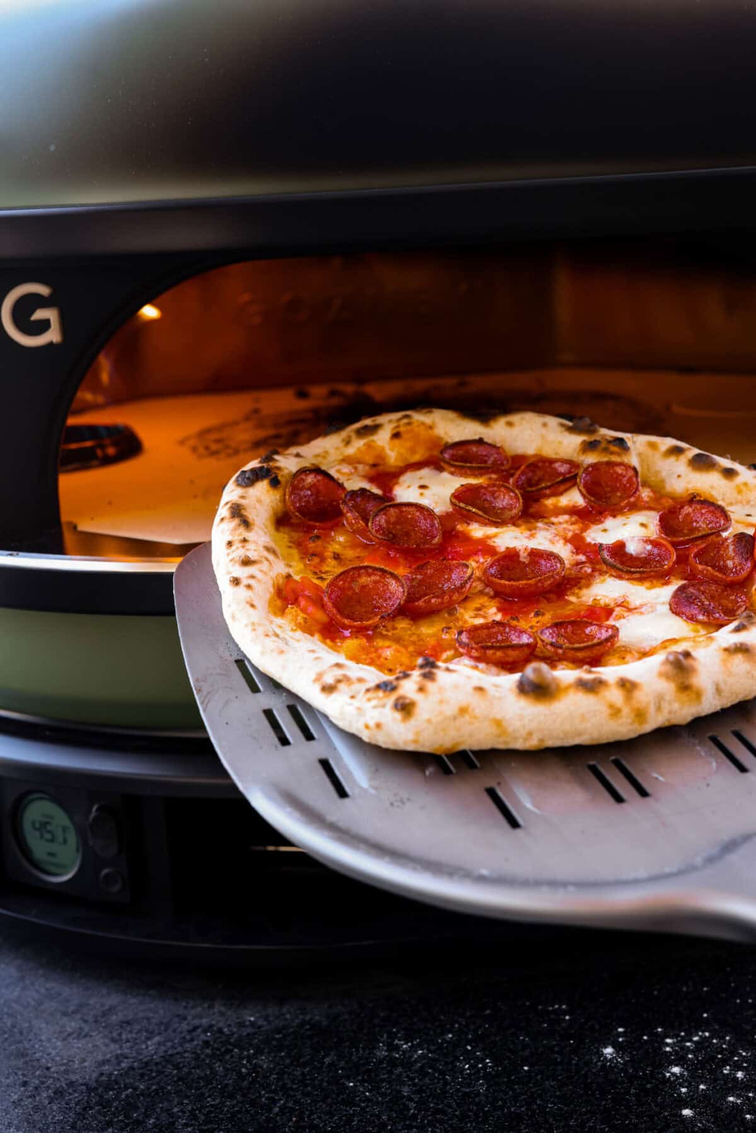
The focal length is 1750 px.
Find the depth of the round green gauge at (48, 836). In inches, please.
It's about 39 inches away.
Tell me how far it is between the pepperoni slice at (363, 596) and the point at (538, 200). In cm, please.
About 22 centimeters.
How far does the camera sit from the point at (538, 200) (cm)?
That's 86 centimeters.
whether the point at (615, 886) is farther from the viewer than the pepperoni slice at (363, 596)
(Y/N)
N
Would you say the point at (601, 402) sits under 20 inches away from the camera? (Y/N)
N
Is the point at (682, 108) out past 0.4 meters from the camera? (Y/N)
Y
